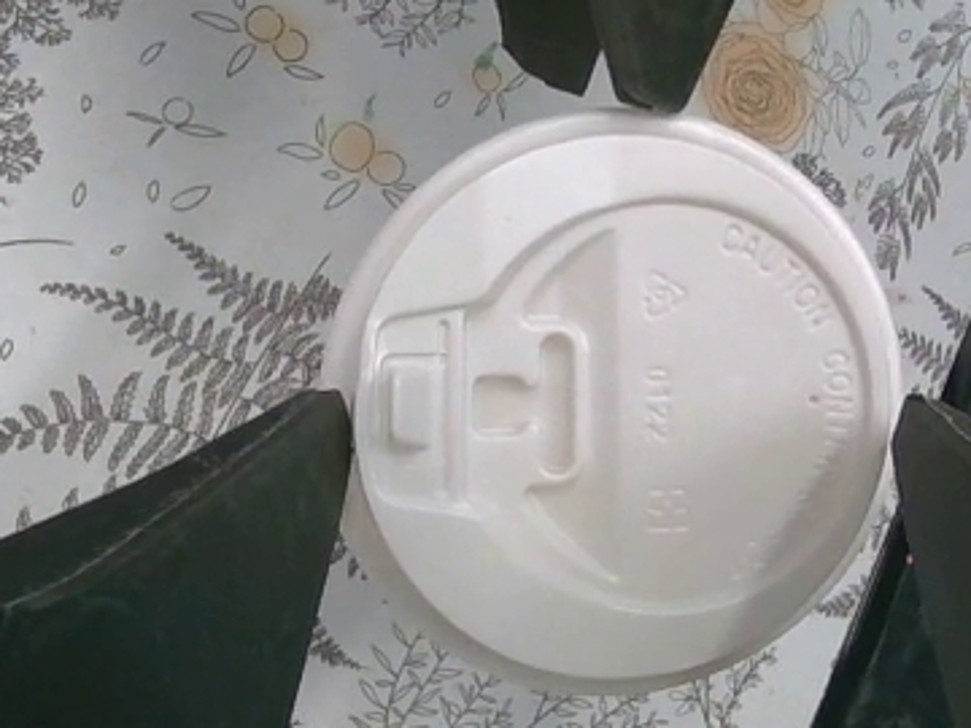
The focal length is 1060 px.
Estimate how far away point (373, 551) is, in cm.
14.7
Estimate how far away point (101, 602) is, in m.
0.081
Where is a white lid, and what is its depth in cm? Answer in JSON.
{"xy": [613, 357], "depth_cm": 15.2}
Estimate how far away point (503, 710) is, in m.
0.264
